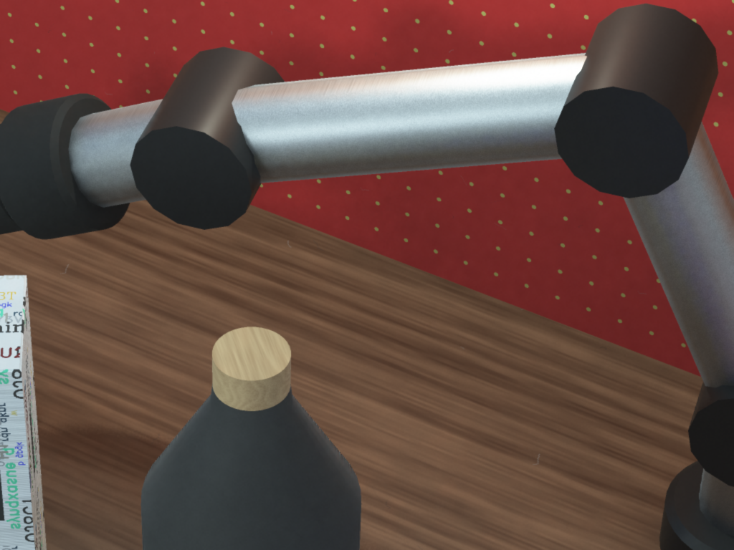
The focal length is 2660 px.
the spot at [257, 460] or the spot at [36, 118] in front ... The spot at [257, 460]
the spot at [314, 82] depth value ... 1.2 m
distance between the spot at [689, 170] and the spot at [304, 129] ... 0.2 m
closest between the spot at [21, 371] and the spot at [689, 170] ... The spot at [21, 371]
